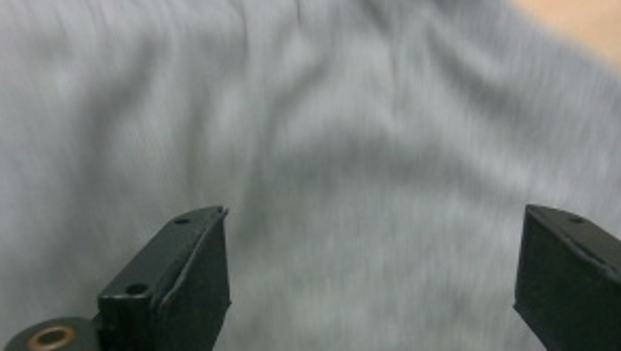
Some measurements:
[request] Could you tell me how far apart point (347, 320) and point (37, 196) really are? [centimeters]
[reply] ~10.8 centimetres.
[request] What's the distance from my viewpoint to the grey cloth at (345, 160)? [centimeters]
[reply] ~16.9 centimetres.
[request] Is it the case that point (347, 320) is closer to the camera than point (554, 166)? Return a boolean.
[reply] True
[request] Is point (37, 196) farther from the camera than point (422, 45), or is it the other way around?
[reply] Point (422, 45).
